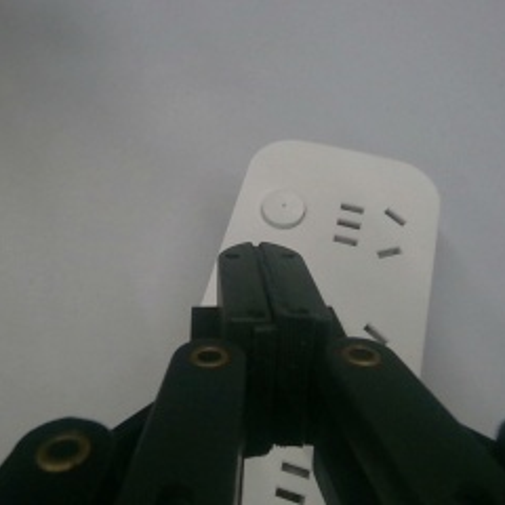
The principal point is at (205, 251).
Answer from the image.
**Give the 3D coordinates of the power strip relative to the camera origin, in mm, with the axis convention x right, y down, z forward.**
[46, -16, 158]

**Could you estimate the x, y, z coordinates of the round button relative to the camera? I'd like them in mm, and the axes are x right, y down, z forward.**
[26, -16, 157]

